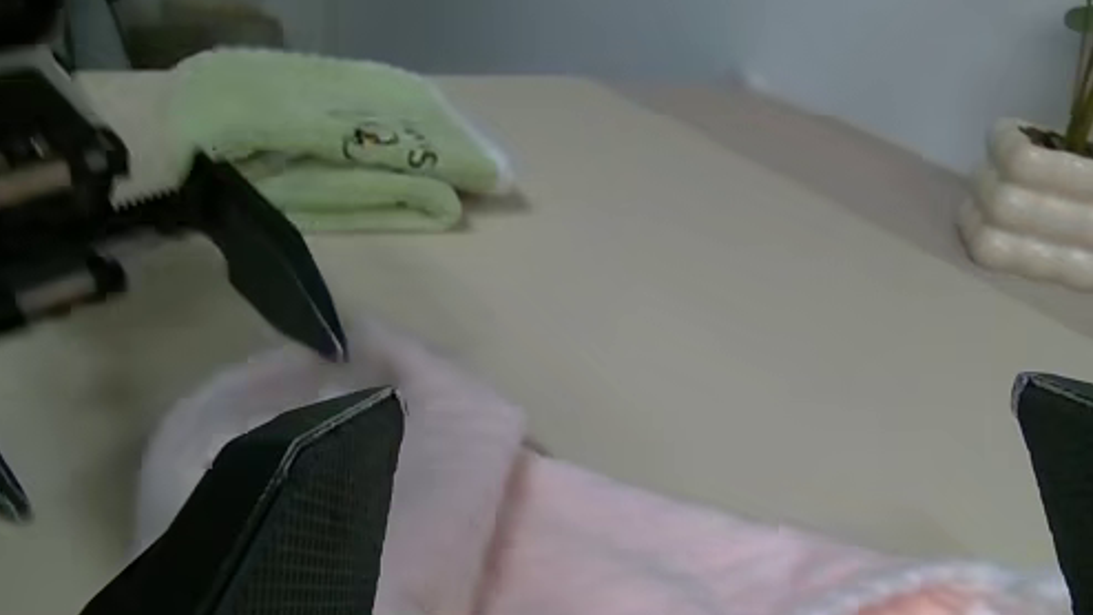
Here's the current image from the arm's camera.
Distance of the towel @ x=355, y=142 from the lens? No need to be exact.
approximately 16 in
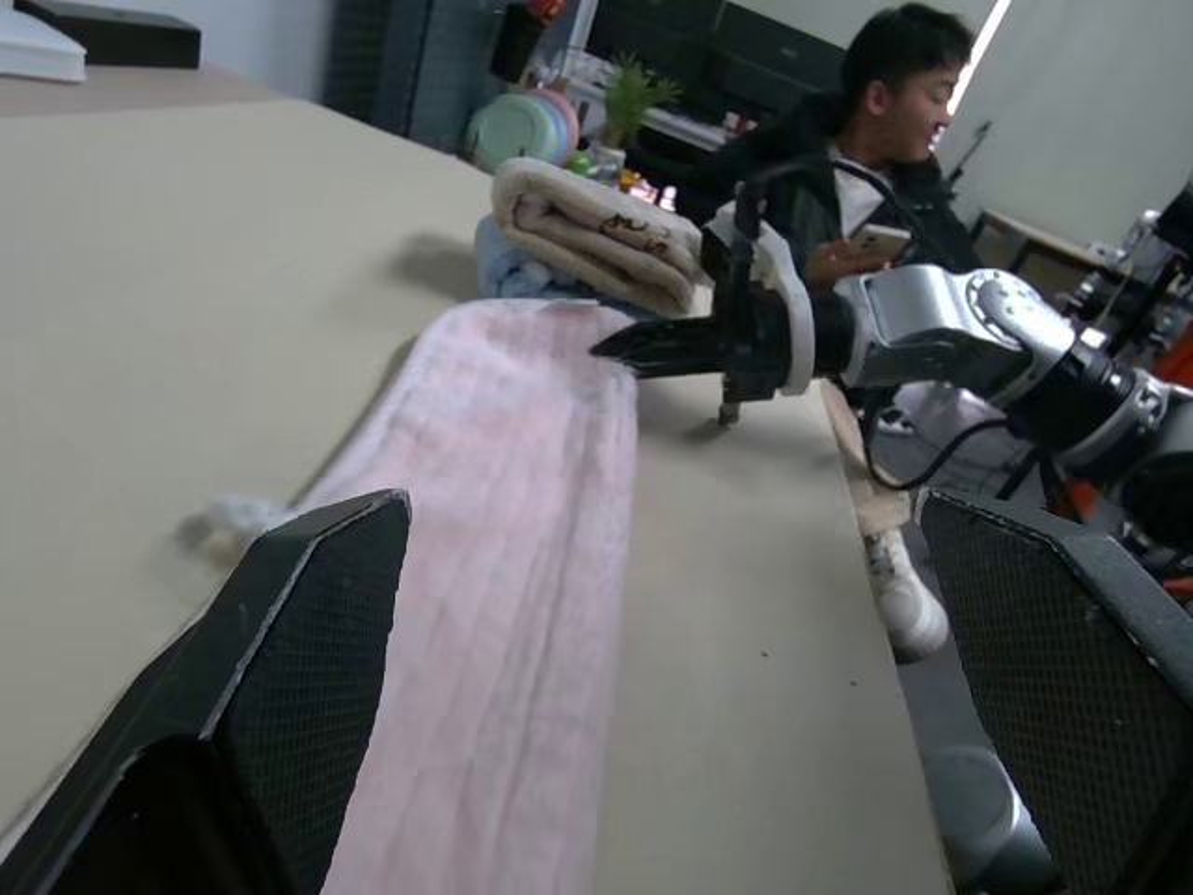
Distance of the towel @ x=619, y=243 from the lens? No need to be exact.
approximately 19 in
